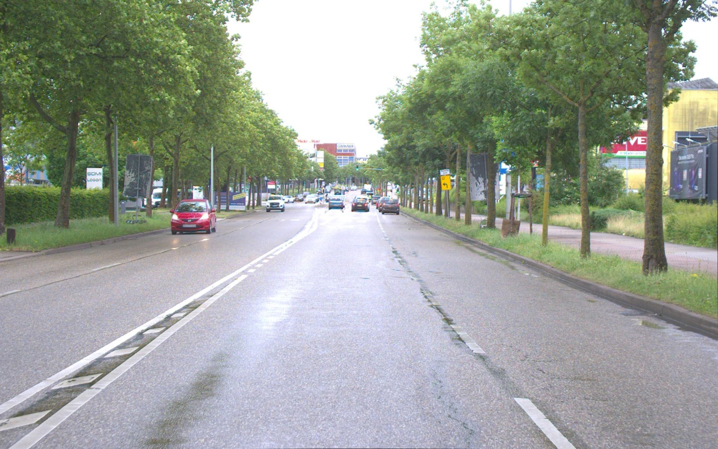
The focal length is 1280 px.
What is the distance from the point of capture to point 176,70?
134 ft

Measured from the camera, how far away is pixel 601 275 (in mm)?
25508

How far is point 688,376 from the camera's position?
11.7m

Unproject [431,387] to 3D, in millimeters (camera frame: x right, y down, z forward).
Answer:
(621, 1375, 10582)

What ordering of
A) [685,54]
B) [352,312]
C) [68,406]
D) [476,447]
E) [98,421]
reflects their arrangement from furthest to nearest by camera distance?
[685,54], [352,312], [68,406], [98,421], [476,447]

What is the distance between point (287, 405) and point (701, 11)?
55.1ft

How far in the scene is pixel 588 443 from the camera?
8.27 metres

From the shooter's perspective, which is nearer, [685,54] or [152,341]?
[152,341]

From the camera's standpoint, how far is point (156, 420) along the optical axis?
865 centimetres

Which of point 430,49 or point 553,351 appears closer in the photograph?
point 553,351

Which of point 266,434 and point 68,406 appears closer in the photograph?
point 266,434

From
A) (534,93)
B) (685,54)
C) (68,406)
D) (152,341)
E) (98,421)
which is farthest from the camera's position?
(534,93)

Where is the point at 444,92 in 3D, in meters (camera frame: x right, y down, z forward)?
(3.48, -5.03, 50.99)

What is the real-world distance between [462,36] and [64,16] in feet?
71.5

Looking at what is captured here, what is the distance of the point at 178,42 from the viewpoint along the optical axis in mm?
38961

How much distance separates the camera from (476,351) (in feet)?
42.9

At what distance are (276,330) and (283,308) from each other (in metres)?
2.78

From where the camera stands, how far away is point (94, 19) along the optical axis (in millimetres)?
40369

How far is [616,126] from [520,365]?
2592 cm

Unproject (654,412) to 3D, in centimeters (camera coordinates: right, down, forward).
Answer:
(224, 144, 963)

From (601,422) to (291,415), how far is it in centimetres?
220

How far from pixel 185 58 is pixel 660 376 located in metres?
28.3

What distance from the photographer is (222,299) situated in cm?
1827
